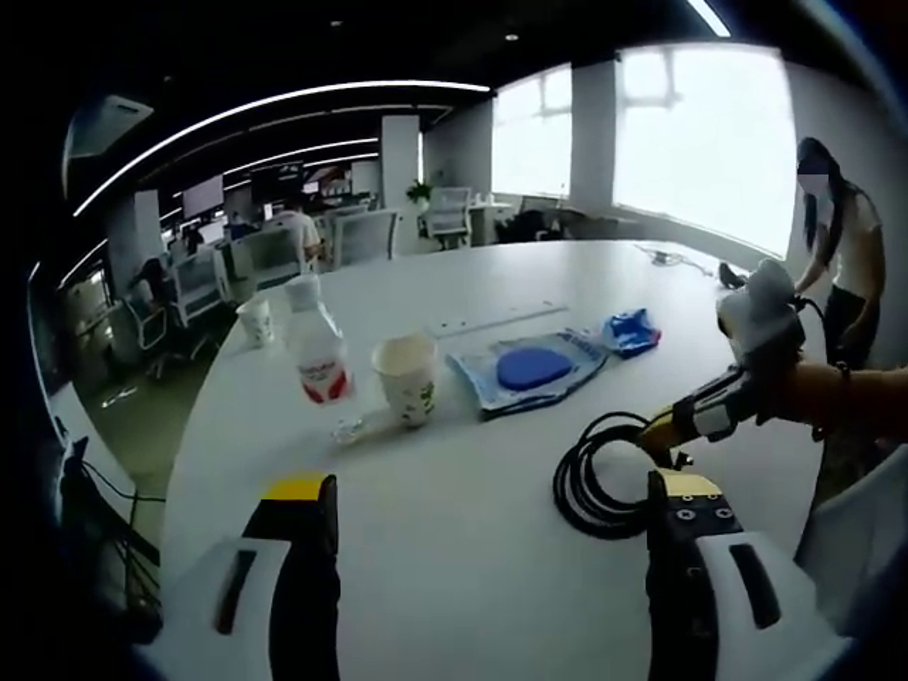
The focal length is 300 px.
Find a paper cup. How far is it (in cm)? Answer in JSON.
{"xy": [402, 361], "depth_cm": 31.8}
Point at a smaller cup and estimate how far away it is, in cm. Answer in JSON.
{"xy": [253, 312], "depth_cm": 43.9}
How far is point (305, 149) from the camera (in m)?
4.18
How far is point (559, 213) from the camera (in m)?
2.71
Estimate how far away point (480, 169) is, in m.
4.23
